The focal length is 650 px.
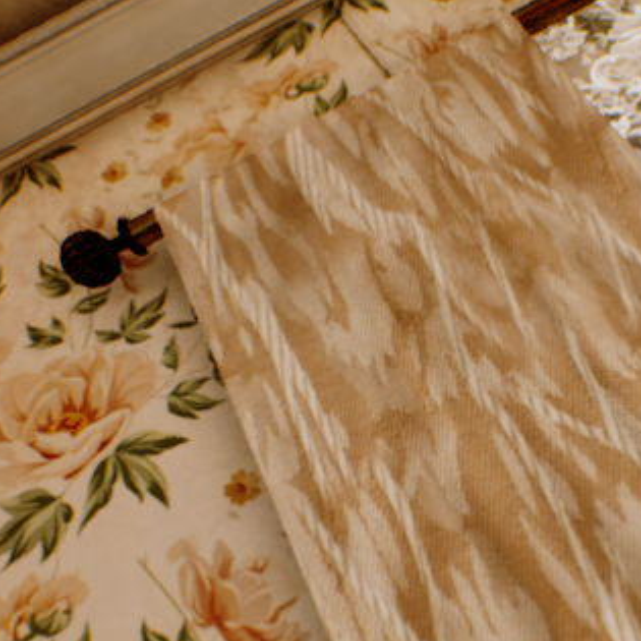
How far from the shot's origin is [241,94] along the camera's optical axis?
1554 mm

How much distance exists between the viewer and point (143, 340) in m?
1.29

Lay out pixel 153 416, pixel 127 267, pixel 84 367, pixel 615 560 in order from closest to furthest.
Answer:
pixel 615 560 → pixel 153 416 → pixel 84 367 → pixel 127 267

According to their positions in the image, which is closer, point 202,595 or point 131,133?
point 202,595

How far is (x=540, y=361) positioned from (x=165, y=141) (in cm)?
101

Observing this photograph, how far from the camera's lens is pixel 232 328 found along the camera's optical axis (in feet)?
3.56

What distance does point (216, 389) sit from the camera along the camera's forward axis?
1174 mm

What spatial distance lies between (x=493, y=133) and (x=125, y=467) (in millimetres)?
839

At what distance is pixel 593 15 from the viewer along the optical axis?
1.34 m

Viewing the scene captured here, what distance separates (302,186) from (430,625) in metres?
0.76

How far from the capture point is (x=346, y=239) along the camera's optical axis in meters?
1.10

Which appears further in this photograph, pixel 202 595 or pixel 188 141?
pixel 188 141

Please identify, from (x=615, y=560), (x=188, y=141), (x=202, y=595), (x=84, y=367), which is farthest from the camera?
(x=188, y=141)

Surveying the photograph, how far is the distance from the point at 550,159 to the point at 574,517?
58 cm

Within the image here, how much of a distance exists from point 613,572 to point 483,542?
164 mm

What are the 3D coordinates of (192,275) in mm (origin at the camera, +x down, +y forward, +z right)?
(-66, 1169, -205)

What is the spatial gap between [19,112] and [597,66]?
1.26 meters

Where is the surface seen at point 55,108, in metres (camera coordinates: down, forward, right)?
(-0.45, 1.65, -0.57)

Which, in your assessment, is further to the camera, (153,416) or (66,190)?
(66,190)

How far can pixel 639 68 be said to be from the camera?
1.23 m

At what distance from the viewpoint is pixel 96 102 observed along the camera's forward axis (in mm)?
1627

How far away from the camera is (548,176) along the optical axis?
103 cm

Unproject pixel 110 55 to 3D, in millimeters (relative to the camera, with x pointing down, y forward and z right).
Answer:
(-573, 1661, -447)
